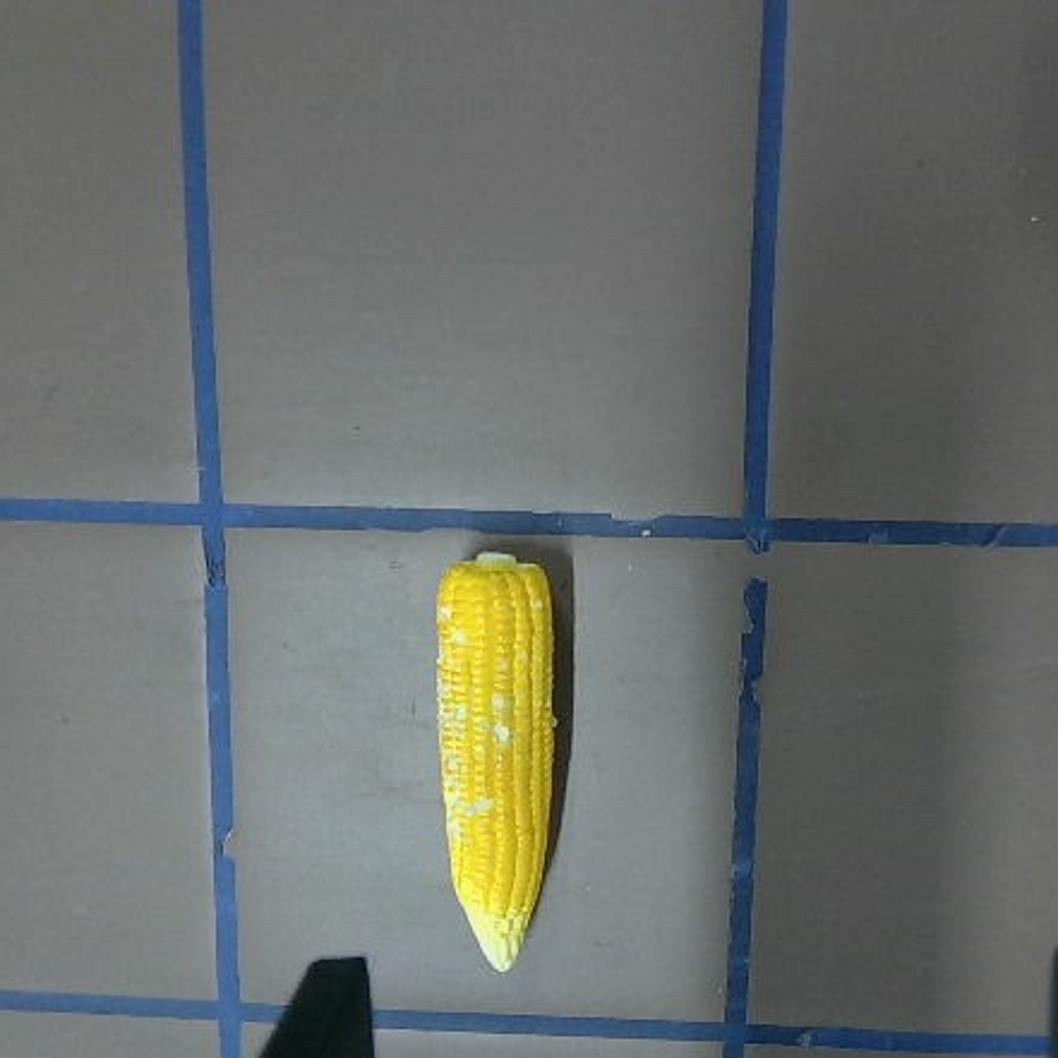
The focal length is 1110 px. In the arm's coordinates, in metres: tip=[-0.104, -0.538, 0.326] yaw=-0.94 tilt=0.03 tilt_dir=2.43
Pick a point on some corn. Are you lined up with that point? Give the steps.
Corn: at (495, 598)
Where the gripper would land: (673, 621)
Gap right in the image ≈ -0.070 m
Gap up in the image ≈ 0.018 m
Image right, in the arm's axes = (cos(yaw), sin(yaw)) = (cos(-0.94), sin(-0.94)) = (0.590, -0.808)
Image up, in the arm's axes = (-sin(yaw), cos(yaw)) = (0.808, 0.590)
Move = gap right × image right + gap up × image up = -0.070 × (0.590, -0.808) + 0.018 × (0.808, 0.590) = (-0.027, 0.067) m
Target = tip + move = (-0.104, -0.538) + (-0.027, 0.067) = (-0.131, -0.471) m
Distance to move = √((-0.027)² + 0.067²) = 0.072 m
Lined up (within 0.02 m)? 0.072 ≥ 0.02, so no
